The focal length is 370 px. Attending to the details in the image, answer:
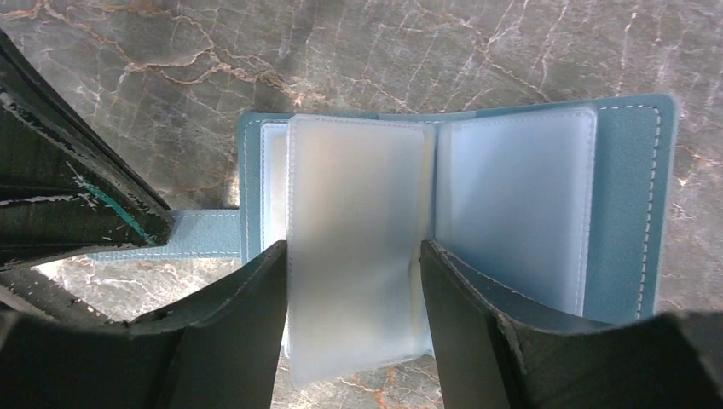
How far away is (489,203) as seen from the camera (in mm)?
121

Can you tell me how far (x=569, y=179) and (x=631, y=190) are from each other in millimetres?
15

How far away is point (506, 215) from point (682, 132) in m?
0.09

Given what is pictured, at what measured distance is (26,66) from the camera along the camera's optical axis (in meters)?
0.10

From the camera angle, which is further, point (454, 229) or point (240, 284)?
point (454, 229)

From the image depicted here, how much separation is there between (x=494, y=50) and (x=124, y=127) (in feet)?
0.54

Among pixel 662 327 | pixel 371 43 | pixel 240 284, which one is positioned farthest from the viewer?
pixel 371 43

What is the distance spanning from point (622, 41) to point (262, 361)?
0.575 ft

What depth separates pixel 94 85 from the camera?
0.534 ft

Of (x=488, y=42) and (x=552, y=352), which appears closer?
(x=552, y=352)

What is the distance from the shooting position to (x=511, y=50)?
0.15 metres

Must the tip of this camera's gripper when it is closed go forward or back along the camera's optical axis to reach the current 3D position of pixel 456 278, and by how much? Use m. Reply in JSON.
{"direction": "back", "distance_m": 0.048}

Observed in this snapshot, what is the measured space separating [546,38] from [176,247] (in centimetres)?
17.6

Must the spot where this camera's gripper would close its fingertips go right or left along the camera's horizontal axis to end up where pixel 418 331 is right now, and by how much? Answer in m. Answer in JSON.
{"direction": "right", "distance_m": 0.024}

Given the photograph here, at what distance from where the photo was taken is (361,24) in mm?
151

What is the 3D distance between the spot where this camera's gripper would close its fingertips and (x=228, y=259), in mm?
61

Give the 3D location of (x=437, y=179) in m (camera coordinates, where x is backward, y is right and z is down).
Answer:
(-0.137, 0.029, -0.010)

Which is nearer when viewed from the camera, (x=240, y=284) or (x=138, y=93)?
(x=240, y=284)

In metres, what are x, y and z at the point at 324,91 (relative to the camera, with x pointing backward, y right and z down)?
(-0.155, -0.015, -0.048)

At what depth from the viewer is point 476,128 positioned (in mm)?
123

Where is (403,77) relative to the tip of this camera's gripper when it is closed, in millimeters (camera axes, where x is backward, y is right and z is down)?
(-3, 19, -70)

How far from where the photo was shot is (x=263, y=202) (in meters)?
0.15

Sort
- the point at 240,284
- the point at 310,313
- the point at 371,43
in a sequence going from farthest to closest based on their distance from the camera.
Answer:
the point at 371,43, the point at 310,313, the point at 240,284

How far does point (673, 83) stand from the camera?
0.474ft

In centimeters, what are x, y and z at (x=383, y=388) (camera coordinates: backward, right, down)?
(-16.9, 1.1, 8.4)

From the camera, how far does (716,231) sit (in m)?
0.15

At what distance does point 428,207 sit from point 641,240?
6.5 cm
